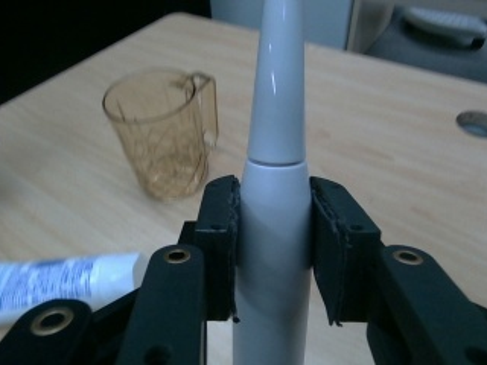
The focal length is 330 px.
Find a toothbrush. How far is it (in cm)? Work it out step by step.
Position in the image: (273, 257)
Edge pixels: (242, 181), (308, 184)
Size in the image = sqrt((308 - 242)^2 + (184 - 181)^2) = 66 px
Real size: about 1.8 cm
Depth = focal length * real size / size in the image = 330 * 1.8 / 66 = 9.0 cm
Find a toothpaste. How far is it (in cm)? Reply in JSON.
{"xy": [9, 286], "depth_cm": 24.3}
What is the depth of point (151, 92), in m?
0.309
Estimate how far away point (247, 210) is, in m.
0.090
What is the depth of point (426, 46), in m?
1.573
